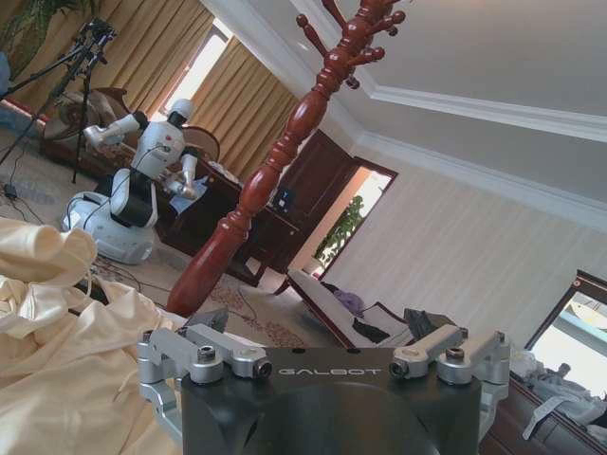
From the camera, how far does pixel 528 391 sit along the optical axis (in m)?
2.539

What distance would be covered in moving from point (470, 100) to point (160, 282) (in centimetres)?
296.0

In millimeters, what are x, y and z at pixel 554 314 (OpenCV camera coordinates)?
(2065, 687, 2985)

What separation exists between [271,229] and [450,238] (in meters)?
1.914

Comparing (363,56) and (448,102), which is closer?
(363,56)

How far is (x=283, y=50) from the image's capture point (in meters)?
4.531

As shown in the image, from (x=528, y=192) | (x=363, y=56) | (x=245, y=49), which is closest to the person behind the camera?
(x=363, y=56)

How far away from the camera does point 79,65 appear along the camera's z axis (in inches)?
108.87

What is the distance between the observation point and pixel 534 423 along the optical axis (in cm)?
238.2

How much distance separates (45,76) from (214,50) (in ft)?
6.560

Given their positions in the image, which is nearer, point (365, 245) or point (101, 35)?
point (101, 35)

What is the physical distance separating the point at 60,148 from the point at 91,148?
0.849 feet

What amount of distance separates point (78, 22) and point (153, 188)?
8.590ft

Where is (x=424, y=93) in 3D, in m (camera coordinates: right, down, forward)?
(1.239, -1.357, 3.674)

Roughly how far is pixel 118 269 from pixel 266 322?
139.2 cm

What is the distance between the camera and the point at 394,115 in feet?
14.108

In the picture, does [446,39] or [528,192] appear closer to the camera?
[446,39]

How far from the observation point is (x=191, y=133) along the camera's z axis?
4695 millimetres

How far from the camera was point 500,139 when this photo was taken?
10.682 feet

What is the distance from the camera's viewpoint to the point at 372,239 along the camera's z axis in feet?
15.352

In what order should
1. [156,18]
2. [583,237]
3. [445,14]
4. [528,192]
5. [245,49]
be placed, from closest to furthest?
1. [445,14]
2. [583,237]
3. [528,192]
4. [156,18]
5. [245,49]

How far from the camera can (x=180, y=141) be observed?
8.630ft

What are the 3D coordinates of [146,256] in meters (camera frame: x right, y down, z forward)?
(-1.066, 0.186, 2.578)
